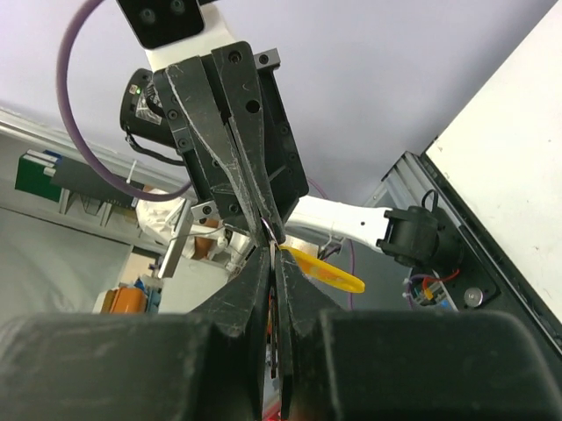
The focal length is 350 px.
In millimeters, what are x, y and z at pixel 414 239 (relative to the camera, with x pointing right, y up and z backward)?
(195, -43, -498)

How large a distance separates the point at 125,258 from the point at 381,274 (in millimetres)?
2874

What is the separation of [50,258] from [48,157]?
806mm

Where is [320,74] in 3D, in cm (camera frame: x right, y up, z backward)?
(7.7, 25.7, -65.3)

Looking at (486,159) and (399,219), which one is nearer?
(399,219)

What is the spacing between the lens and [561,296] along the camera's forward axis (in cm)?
41.9

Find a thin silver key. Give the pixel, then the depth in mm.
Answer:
(272,256), 127 mm

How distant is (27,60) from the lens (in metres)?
0.602

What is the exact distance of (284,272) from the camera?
10.7 cm

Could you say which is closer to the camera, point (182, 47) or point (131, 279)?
point (182, 47)

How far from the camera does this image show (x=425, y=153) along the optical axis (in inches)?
28.88

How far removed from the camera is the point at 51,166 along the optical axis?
2.602m

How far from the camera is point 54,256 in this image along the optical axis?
2.778m

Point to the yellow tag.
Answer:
(329, 270)

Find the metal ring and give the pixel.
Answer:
(270,229)

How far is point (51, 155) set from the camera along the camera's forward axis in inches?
104.46

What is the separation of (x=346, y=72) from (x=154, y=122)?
0.481m

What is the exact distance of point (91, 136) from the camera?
700 millimetres

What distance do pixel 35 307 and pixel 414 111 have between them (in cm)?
280.9

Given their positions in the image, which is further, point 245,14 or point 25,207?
point 25,207
